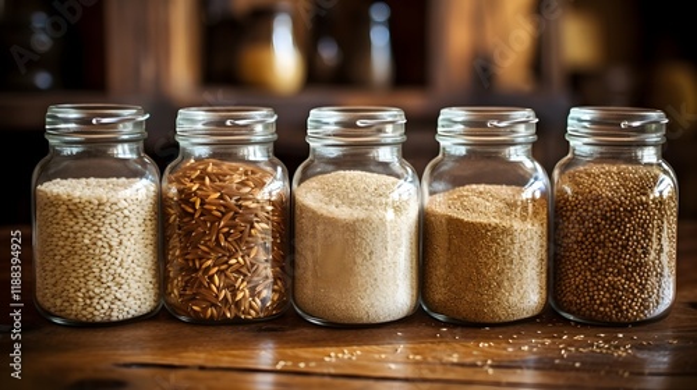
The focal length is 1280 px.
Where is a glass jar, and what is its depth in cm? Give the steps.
Pixel: (96, 216)
Opposite edges: (94, 105), (96, 322)
Apparent size = sqrt((96 - 94)**2 + (322 - 105)**2) = 217 px
Real size ~ 12.9 cm
Depth = focal length * real size / apparent size = 1280 * 12.9 / 217 = 76.1 cm
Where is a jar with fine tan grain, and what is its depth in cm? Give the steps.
Pixel: (485, 219)
Opposite edges: (483, 322), (488, 107)
Apparent size = sqrt((488 - 483)**2 + (322 - 107)**2) = 215 px
Real size ~ 13.0 cm
Depth = focal length * real size / apparent size = 1280 * 13.0 / 215 = 77.4 cm
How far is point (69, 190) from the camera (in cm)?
75.7
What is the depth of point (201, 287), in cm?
76.0
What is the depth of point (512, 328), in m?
0.770
